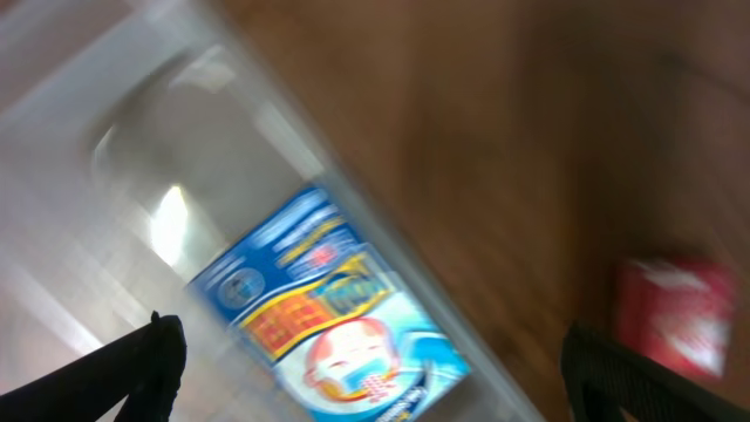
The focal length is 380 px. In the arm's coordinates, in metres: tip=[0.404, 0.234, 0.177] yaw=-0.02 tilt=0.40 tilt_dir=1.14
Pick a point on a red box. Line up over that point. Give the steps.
Red box: pixel (675, 308)
Where the gripper would land: (330, 242)
Offset right in the picture ≈ 0.259 m
Offset up in the picture ≈ -0.052 m
Picture right, in the arm's axes = (cos(yaw), sin(yaw)) = (cos(-0.02), sin(-0.02)) = (1.000, -0.020)
Picture up, in the arm's axes = (-sin(yaw), cos(yaw)) = (0.020, 1.000)
Move = offset right × picture right + offset up × picture up = 0.259 × (1.000, -0.020) + (-0.052) × (0.020, 1.000) = (0.258, -0.057) m
Goal = tip + move = (0.404, 0.234) + (0.258, -0.057) = (0.662, 0.177) m
Distance to move = √(0.258² + (-0.057)²) = 0.264 m
Lined up to begin with (within 0.02 m)? 0.264 ≥ 0.02, so no
